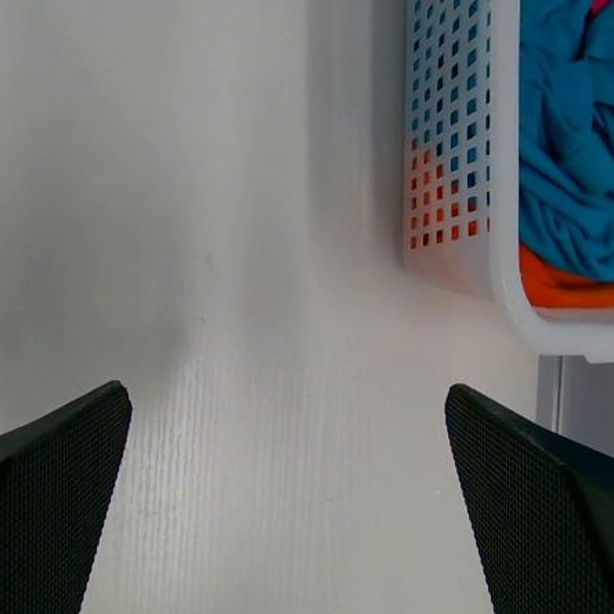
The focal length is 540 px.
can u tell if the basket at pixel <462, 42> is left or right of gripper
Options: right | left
right
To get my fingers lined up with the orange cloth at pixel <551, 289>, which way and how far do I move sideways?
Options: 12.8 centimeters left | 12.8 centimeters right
12.8 centimeters right
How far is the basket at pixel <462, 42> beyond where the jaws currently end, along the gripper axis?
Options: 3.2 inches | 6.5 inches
6.5 inches
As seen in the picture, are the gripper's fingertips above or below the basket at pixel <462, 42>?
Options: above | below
below
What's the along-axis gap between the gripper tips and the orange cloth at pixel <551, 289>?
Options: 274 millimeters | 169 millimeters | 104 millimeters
104 millimeters
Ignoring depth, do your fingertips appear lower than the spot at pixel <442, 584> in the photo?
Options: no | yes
no
